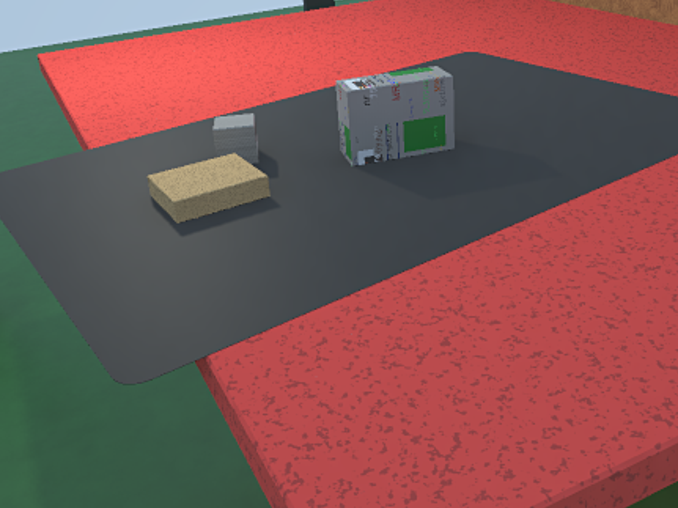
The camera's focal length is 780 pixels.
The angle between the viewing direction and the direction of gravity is 62°.
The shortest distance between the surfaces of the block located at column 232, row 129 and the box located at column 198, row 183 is 17 mm.
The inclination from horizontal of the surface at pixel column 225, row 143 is 90°.
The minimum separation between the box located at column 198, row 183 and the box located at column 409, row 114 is 91 mm.
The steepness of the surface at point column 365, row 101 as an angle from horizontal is 90°.
